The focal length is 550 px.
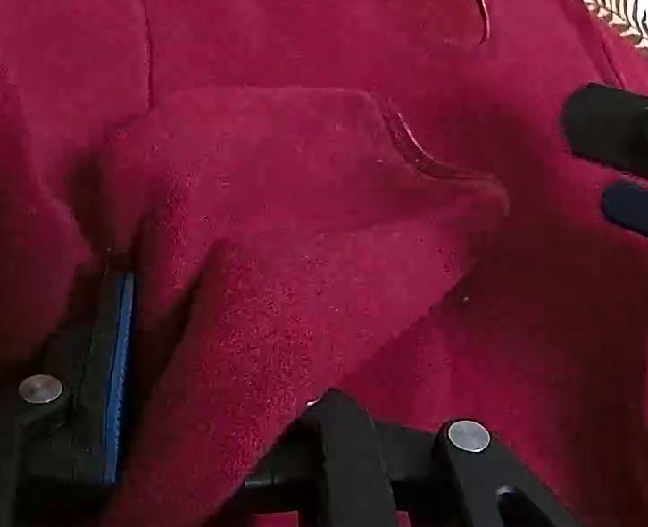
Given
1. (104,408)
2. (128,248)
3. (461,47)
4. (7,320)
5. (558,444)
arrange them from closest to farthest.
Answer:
(104,408) < (7,320) < (128,248) < (558,444) < (461,47)

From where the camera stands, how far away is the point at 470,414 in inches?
6.18

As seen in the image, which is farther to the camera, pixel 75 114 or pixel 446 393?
pixel 446 393

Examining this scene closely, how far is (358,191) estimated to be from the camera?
0.169 metres

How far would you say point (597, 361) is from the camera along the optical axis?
18.9 cm

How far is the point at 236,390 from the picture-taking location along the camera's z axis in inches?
3.27

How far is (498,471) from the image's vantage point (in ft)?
0.250

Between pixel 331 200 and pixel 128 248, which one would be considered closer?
pixel 128 248

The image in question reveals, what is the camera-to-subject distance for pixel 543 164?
0.225 meters

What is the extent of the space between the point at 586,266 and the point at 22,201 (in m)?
0.202

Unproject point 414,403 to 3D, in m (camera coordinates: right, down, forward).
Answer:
(0.026, 0.038, 0.148)

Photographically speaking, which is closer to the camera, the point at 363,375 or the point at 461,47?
the point at 363,375

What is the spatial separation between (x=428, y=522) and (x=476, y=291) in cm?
11.1

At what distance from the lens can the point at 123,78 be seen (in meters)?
0.149

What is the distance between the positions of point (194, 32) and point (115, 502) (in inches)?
5.96

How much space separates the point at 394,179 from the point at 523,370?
0.253 ft

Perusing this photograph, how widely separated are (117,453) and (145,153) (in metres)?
0.079

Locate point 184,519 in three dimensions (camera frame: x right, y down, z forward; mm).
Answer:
(-17, 36, 69)

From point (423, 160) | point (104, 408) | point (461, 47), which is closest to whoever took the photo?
point (104, 408)

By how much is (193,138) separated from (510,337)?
4.77 inches

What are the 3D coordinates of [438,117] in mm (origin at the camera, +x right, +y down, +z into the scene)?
(48, -56, 213)

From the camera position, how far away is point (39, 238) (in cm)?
10.7

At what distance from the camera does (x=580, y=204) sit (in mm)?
223
